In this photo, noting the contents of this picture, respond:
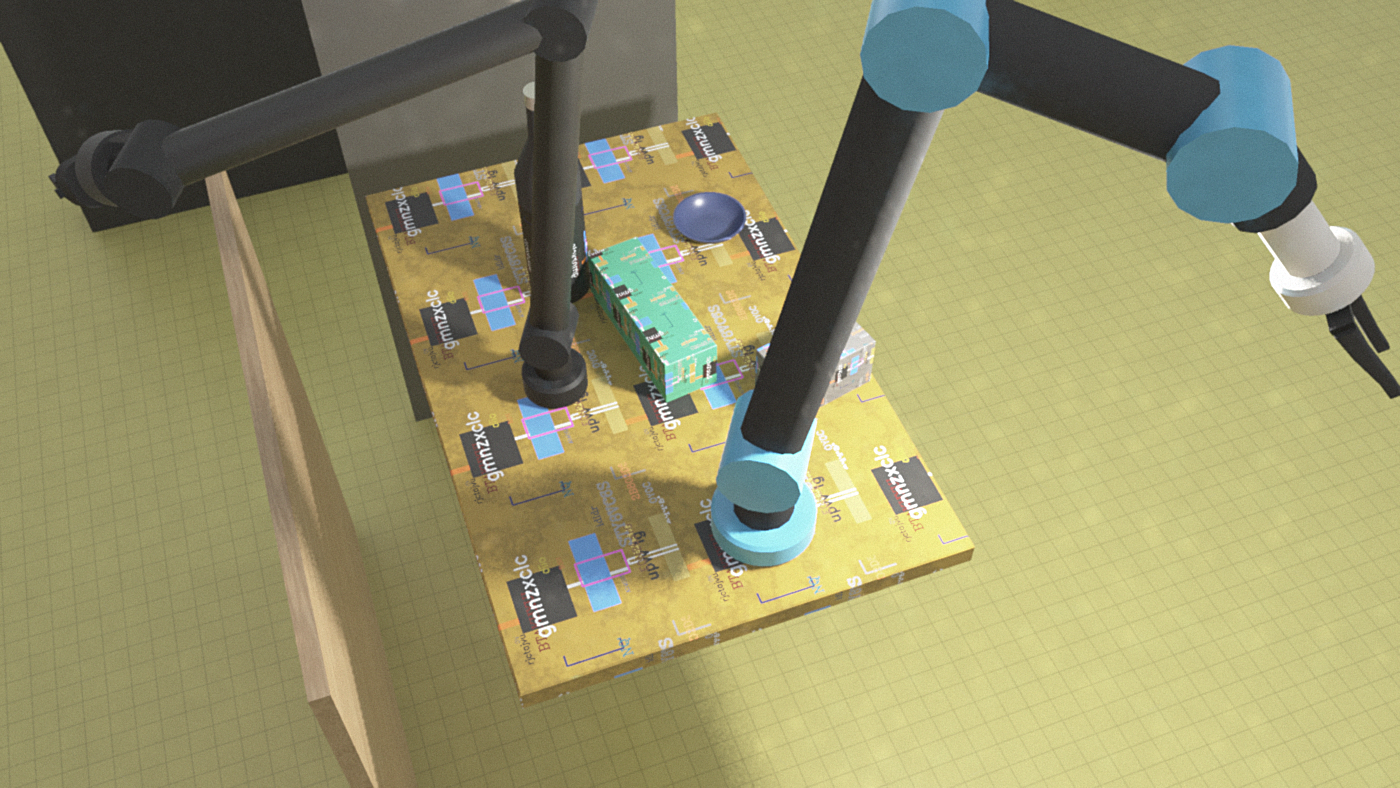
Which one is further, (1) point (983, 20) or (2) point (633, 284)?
(2) point (633, 284)

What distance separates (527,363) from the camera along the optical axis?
61.40 inches

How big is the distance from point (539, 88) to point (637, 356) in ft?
1.474

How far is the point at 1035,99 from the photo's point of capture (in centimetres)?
93.2

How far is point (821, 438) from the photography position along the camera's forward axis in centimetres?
153.1

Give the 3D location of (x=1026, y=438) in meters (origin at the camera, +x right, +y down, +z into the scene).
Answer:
(0.595, 0.081, 2.441)

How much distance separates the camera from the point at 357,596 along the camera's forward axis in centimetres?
189.5

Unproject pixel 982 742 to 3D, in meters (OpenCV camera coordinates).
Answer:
(0.435, 0.537, 2.063)

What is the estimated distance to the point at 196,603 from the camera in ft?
7.315

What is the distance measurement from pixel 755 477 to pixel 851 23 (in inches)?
86.79

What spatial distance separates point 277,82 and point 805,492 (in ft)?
5.716

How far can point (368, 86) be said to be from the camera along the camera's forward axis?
1142 mm

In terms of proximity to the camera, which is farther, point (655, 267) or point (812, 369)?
point (655, 267)

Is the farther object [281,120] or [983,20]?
[281,120]

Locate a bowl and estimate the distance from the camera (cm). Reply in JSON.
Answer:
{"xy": [709, 217], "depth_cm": 176.2}

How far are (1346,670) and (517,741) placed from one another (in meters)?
1.319

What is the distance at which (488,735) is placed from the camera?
6.809ft

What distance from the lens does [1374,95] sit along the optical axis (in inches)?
120.90
